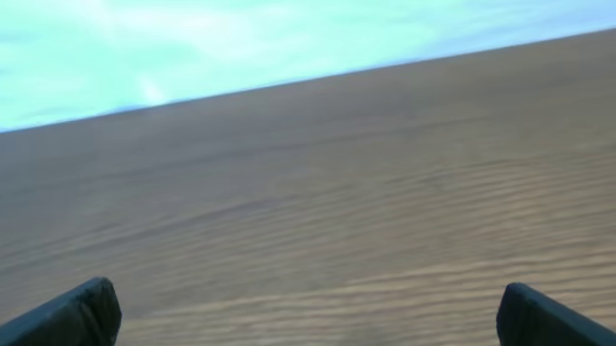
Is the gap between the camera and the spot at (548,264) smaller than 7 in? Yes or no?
No.
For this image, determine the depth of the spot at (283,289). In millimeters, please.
342 mm.
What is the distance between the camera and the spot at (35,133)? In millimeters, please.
Looks like 588 mm.
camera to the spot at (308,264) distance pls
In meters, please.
The spot at (308,264) sits about 0.36 m away.
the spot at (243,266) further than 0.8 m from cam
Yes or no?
No.
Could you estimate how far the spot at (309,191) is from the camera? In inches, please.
Estimated at 17 in.
